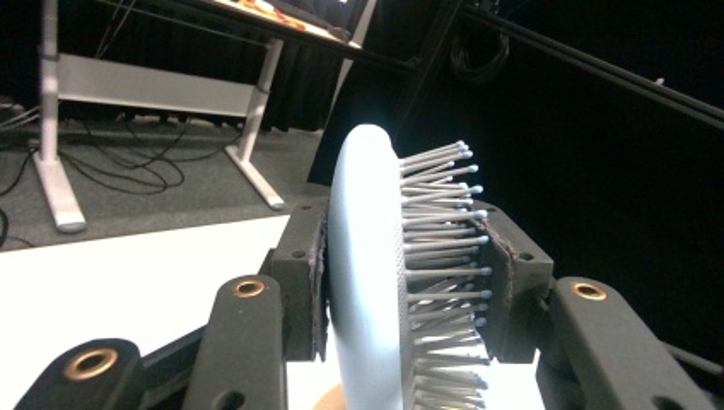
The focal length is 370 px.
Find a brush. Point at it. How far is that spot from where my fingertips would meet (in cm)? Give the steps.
Where the fingertips would meet: pixel (395, 226), depth ≈ 11.2 cm
Brush: pixel (383, 316), depth ≈ 8.0 cm
Forward = object depth - fingertip depth = 8.0 - 11.2 = -3.2 cm
Right of the fingertips ≈ -0.6 cm
Down from the fingertips ≈ 1.8 cm
Straight-line distance = √(forward² + right² + down²) = √((-3.2)² + (-0.6)² + 1.8²) = 3.7 cm
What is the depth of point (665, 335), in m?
1.047
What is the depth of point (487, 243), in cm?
9.4
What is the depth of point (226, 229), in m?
0.387
